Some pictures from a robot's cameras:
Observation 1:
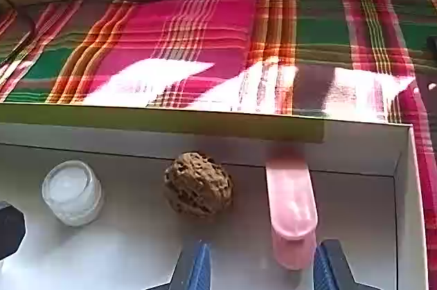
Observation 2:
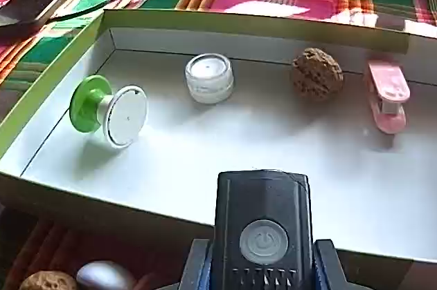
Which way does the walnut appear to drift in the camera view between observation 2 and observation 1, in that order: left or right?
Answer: left
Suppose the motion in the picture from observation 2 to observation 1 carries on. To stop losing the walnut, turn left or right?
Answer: left
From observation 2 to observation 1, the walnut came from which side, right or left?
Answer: right
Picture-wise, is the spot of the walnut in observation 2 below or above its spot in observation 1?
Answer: above
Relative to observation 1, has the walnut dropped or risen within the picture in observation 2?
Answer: risen
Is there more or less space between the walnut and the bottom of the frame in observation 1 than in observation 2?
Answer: less
